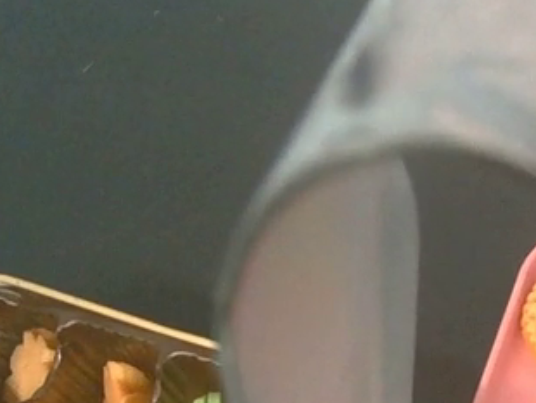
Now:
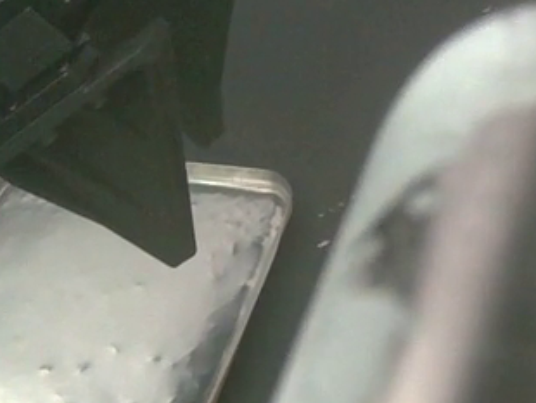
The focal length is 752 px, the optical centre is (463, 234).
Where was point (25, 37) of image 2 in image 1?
moved
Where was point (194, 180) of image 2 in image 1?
out of view
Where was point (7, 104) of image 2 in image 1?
moved
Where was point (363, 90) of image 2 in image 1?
out of view
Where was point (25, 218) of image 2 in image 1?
out of view
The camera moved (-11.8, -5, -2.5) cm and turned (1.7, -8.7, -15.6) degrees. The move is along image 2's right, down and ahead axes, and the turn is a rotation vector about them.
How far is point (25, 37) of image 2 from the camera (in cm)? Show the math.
Match in image 1: it moved, so can't triangulate
Depth ≈ 20.1 cm
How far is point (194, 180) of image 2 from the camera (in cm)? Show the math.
Match in image 1: out of view, so can't triangulate
Depth ≈ 43.2 cm
